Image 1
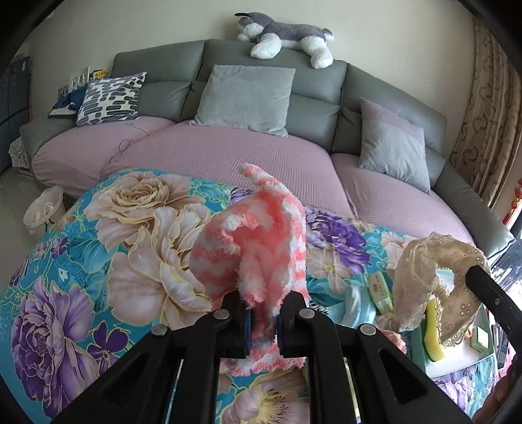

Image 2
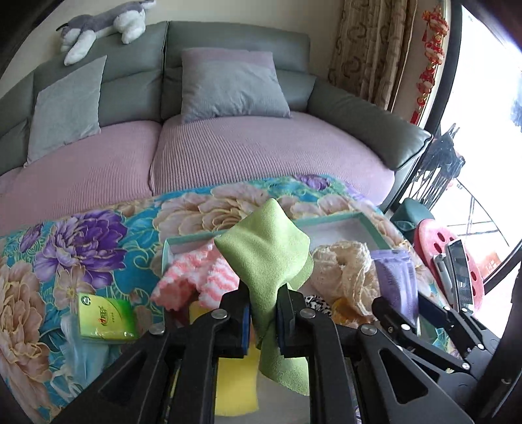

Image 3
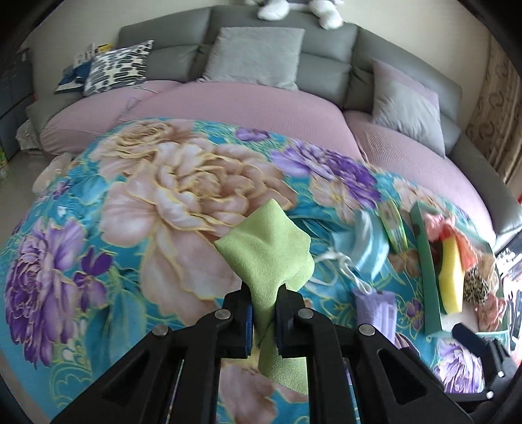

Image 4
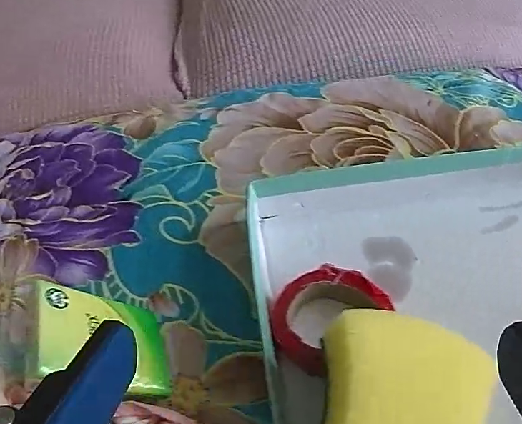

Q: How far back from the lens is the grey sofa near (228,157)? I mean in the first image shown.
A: 532 mm
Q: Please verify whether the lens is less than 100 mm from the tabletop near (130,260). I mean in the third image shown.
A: no
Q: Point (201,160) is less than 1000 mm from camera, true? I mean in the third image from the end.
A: yes
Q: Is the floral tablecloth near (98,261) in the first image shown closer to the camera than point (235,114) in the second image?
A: yes
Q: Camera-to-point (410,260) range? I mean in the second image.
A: 159 mm
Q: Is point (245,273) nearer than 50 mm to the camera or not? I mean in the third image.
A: no
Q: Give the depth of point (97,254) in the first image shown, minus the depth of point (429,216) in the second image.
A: -528 mm
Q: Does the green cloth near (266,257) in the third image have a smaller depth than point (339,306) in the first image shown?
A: yes
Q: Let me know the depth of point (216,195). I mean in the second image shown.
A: 328 mm
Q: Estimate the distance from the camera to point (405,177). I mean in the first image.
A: 678 mm
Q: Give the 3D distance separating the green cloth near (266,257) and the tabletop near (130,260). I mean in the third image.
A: 162 mm
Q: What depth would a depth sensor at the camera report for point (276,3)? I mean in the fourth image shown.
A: 468 mm
